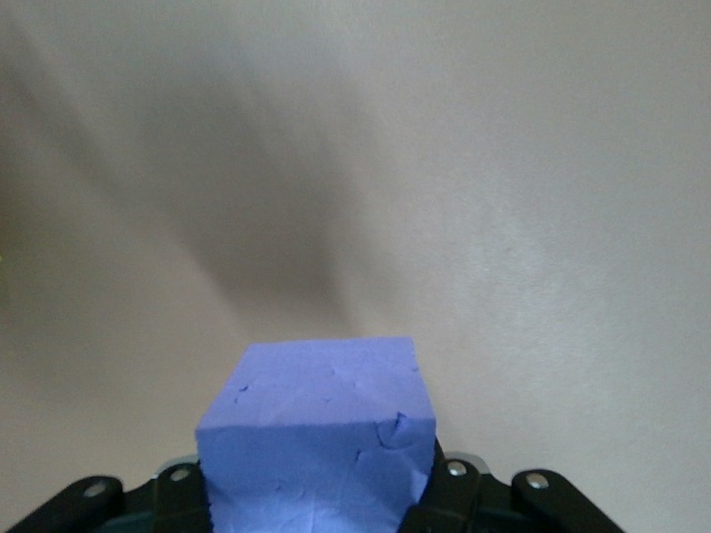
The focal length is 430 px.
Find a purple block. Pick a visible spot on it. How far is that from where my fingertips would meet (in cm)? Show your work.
Where the fingertips would meet: at (329, 424), depth ≈ 16.4 cm
Purple block: at (314, 435), depth ≈ 11.3 cm
Ahead = object depth - fingertip depth = 11.3 - 16.4 = -5.1 cm
Right of the fingertips ≈ -0.1 cm
Down from the fingertips ≈ -1.6 cm
Distance = √(ahead² + right² + down²) = √((-5.1)² + (-0.1)² + (-1.6)²) = 5.3 cm
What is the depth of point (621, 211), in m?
0.244
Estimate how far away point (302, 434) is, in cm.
11.3
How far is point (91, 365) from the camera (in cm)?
28.8
